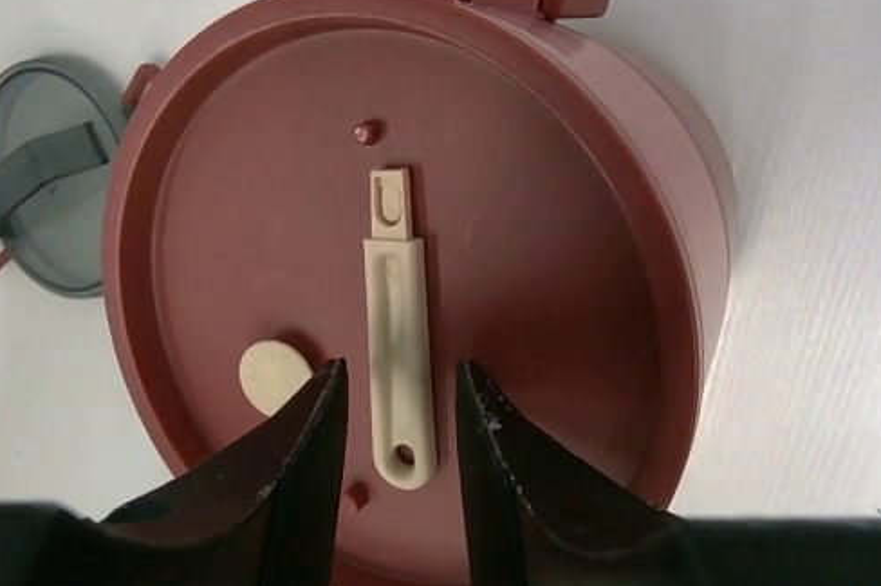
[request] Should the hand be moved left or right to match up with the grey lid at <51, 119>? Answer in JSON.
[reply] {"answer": "left"}
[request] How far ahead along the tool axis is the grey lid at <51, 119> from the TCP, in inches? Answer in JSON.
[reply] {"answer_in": 10}
